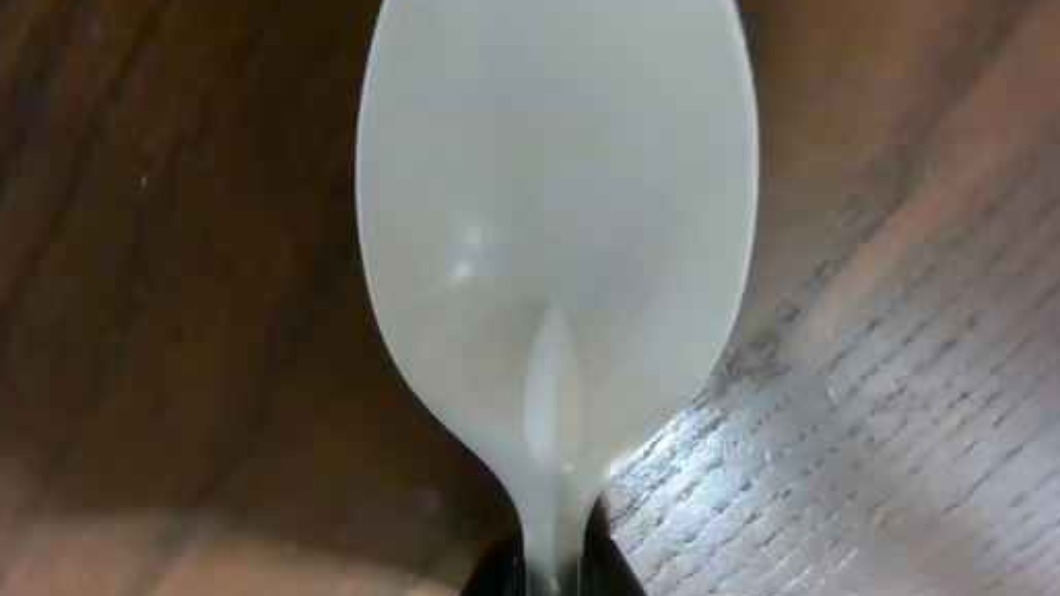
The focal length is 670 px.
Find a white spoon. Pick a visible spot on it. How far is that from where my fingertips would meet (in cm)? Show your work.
Where the fingertips would meet: at (537, 593), depth ≈ 9.5 cm
White spoon: at (559, 155), depth ≈ 6.8 cm
Ahead = object depth − fingertip depth = 6.8 − 9.5 = -2.7 cm
Right of the fingertips ≈ 0.2 cm
Down from the fingertips ≈ -5.4 cm
Total distance = √(ahead² + right² + down²) = √((-2.7)² + 0.2² + (-5.4)²) = 6.0 cm
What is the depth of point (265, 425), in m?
0.084
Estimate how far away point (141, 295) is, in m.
0.075
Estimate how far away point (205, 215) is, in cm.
7.2
